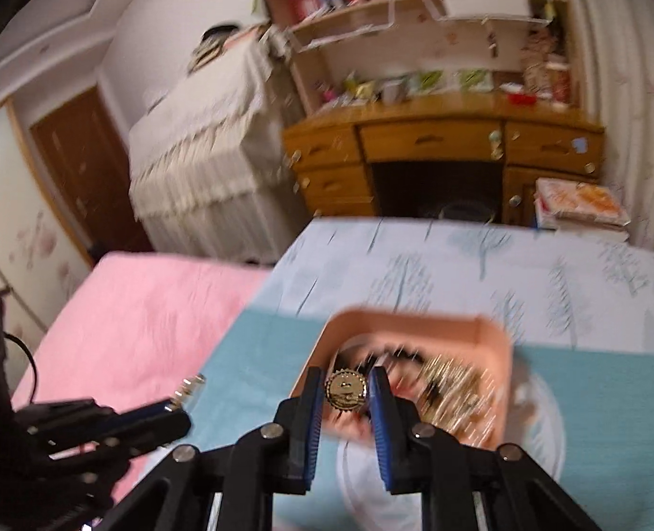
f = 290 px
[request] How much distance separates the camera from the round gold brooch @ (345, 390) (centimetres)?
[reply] 11.4 cm.
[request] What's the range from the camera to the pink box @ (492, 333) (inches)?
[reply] 8.8 in.
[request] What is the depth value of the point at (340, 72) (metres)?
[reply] 1.269 m.
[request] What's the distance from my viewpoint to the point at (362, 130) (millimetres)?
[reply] 943 mm.
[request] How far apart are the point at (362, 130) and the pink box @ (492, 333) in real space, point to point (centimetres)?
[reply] 89.9 cm.
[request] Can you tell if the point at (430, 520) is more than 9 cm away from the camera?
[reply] No.
